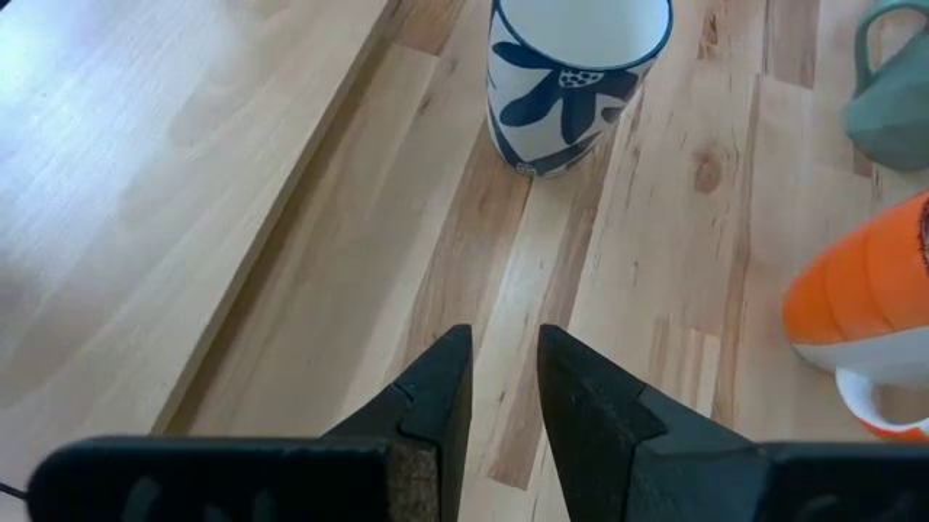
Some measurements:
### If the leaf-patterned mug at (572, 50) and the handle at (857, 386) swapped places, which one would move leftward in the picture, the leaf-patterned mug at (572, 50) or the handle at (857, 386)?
The handle

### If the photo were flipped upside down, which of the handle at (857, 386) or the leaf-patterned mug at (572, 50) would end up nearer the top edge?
The handle

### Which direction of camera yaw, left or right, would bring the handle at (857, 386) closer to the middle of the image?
Right

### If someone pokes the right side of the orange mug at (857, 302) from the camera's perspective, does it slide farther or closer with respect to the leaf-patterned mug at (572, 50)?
Closer

